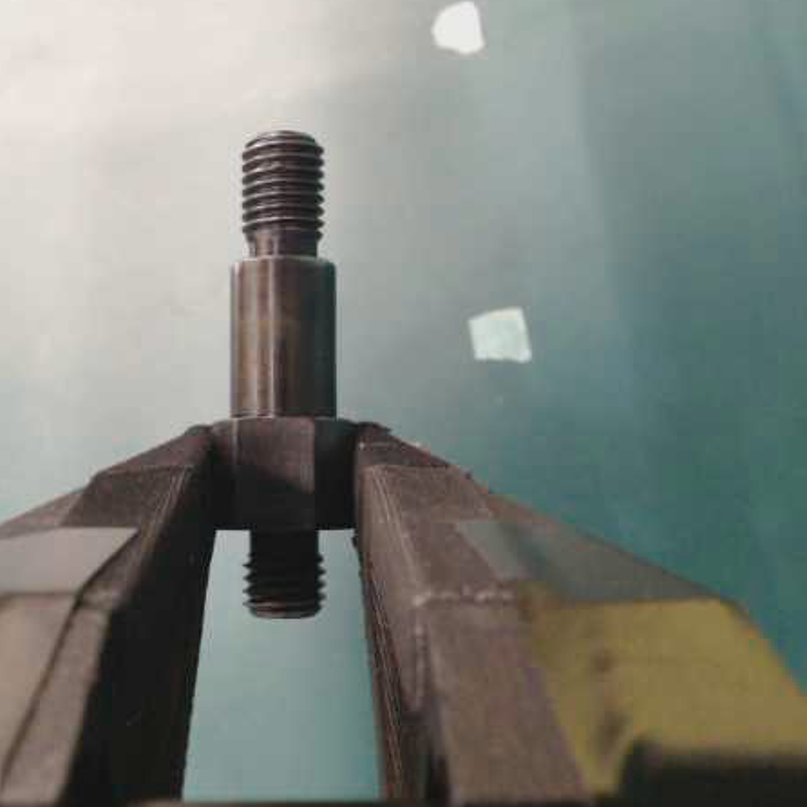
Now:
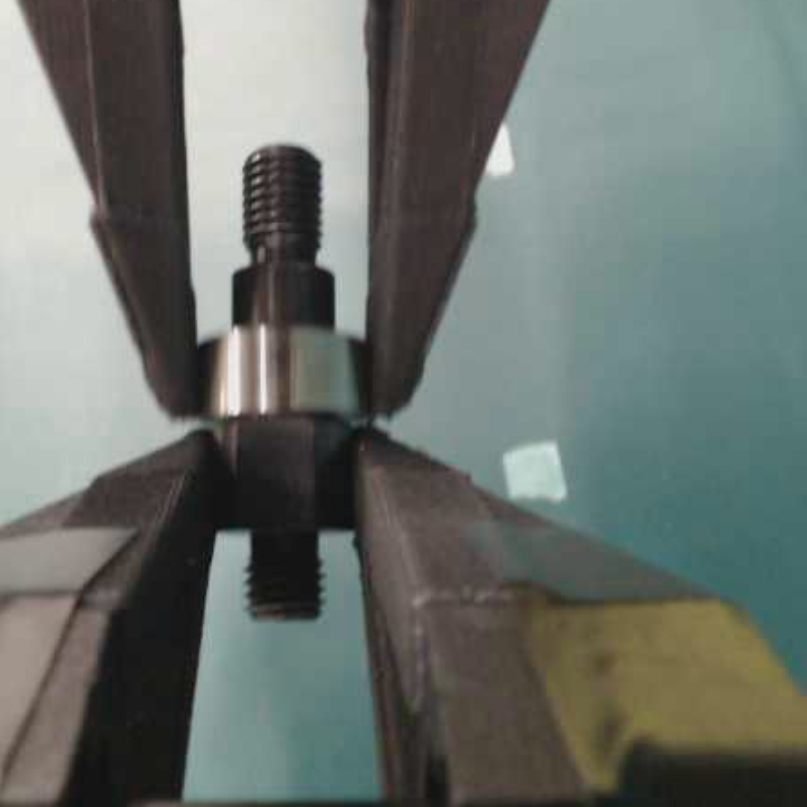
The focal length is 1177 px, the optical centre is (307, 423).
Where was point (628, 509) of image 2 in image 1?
[589, 369]
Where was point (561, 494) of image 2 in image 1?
[525, 357]
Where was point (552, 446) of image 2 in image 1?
[517, 311]
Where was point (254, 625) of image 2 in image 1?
hidden
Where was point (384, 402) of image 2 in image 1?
moved
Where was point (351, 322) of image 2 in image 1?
hidden
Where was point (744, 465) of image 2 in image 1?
[701, 326]
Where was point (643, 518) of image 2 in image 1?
[603, 377]
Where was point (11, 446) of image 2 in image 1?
out of view
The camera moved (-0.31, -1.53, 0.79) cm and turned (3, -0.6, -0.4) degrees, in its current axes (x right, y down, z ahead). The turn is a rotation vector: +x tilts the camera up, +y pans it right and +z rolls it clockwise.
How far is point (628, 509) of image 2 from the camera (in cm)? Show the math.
Match in image 1: (589, 369)
Lens distortion: small
With the camera's turn undone = (589, 369) rotated by (-3, 0.6, 0.4) degrees = (602, 433)
Disparity in y = 433 - 509 = -76 px
Pixels from centre = 433 - 423 = 10 px
Depth = (focal length · move down - pixels from centre · move ahead) / disparity = (1177 · (-1.53) - 10 · 0.79) / (-76) = (-1800.81 - 7.9) / (-76) = -1808.71 / (-76) = 23.8 cm
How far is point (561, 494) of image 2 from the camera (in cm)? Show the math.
Match in image 1: (525, 357)
Lens distortion: small
With the camera's turn undone = (525, 357) rotated by (-3, 0.6, 0.4) degrees = (538, 420)
Disparity in y = 420 - 494 = -74 px
Pixels from centre = 420 - 423 = -3 px
Depth = (focal length · move down - pixels from centre · move ahead) / disparity = (1177 · (-1.53) - (-3) · 0.79) / (-74) = (-1800.81 - (-2.37)) / (-74) = -1798.44 / (-74) = 24.3 cm
